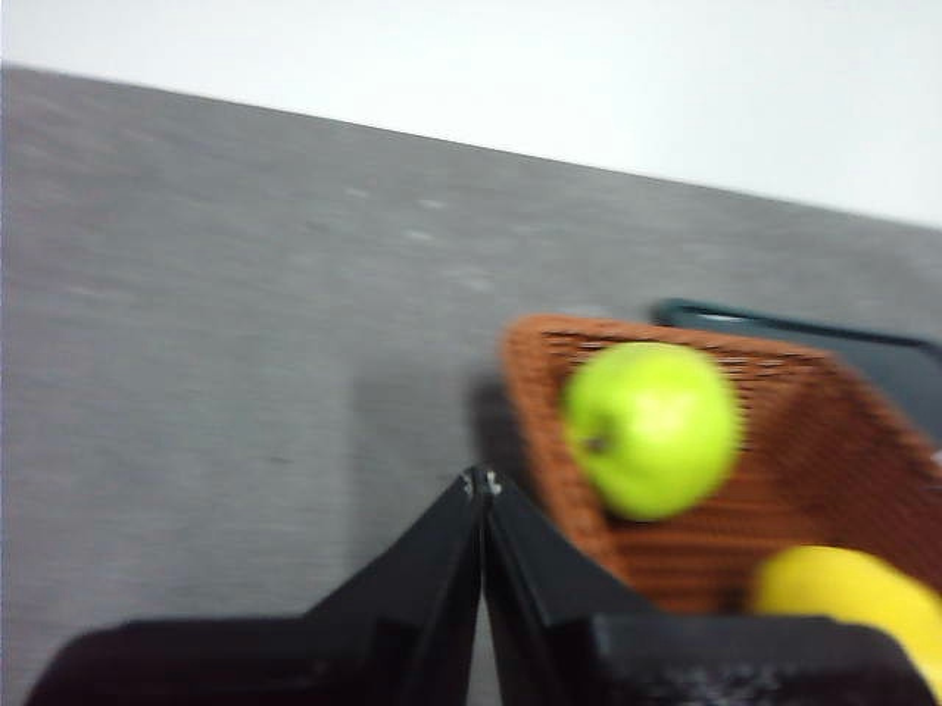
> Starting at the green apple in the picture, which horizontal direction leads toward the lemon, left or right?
Right.
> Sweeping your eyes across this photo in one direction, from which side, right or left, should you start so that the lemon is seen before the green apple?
Right.
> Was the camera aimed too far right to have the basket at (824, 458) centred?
No.
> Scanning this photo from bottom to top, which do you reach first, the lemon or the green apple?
The lemon.
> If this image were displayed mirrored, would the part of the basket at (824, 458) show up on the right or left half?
Left.
